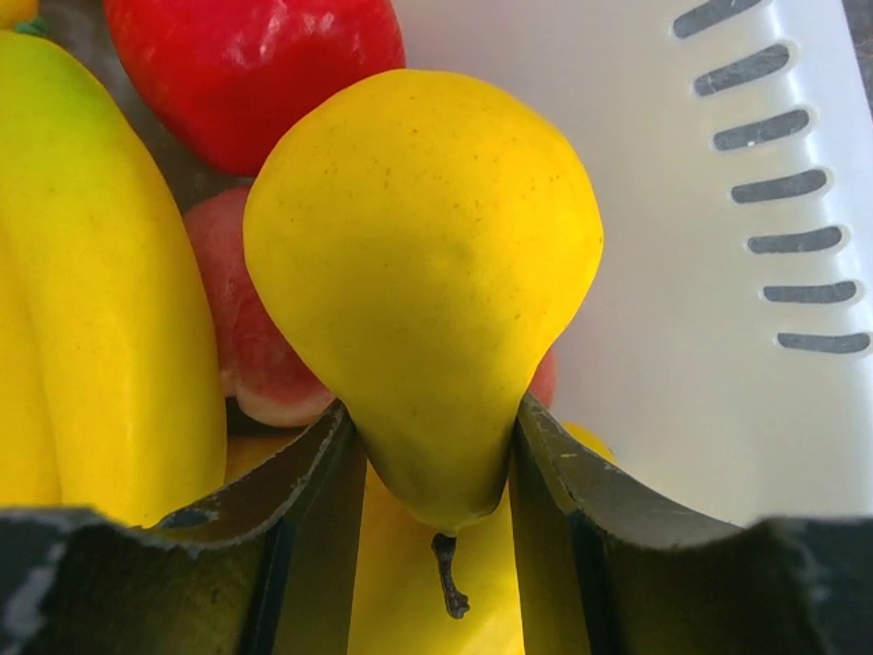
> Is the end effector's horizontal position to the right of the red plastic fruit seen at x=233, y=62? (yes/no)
Yes
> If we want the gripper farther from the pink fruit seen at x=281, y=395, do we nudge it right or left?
right
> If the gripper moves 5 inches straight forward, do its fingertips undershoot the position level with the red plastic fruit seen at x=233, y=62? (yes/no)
No
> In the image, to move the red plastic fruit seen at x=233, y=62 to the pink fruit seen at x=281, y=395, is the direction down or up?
down
